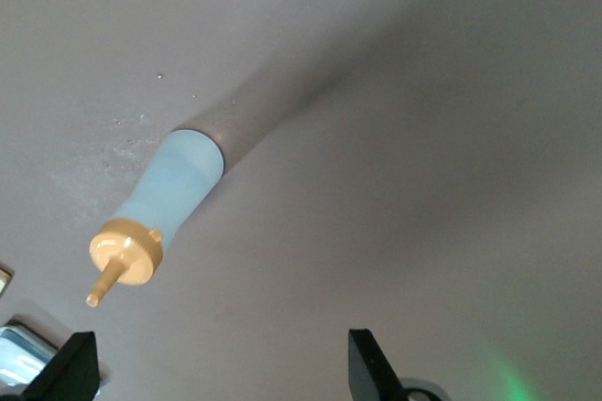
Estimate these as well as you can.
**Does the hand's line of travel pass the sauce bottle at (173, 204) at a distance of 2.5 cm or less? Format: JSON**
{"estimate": false}

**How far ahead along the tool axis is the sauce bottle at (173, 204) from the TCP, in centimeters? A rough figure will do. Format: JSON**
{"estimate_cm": 20}

